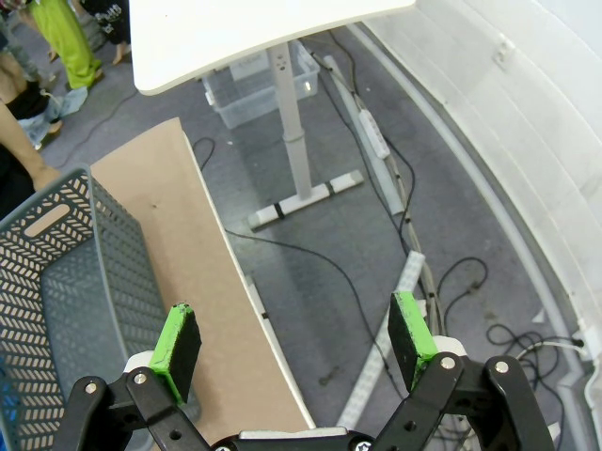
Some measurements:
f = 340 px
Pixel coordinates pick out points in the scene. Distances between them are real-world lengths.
the point at (406,212) distance from the point at (135,244): 3.8 ft
true distance the point at (242,68) to the point at (545,254): 5.5 ft
camera depth of the point at (419,274): 4.0 ft
larger camera distance the point at (406,212) or the point at (242,68): the point at (242,68)
